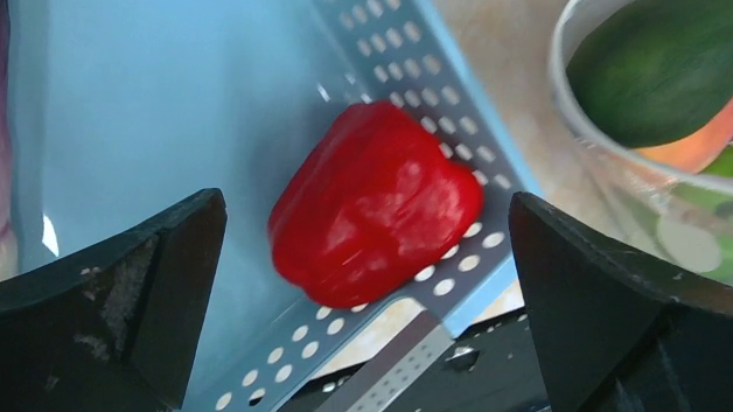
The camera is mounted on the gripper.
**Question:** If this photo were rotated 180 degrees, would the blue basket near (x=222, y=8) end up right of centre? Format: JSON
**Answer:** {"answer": "yes"}

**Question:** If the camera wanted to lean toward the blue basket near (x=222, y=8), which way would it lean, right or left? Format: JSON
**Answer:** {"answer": "left"}

